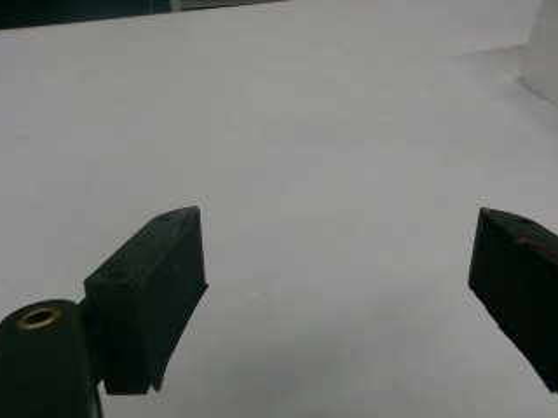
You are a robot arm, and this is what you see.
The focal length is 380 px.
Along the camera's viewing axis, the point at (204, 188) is 218 mm out.
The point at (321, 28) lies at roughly 378 mm from the camera.
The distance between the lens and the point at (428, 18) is 409 mm.
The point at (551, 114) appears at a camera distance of 278 mm.
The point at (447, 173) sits 230 mm from the camera.
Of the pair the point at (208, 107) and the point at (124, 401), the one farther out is the point at (208, 107).
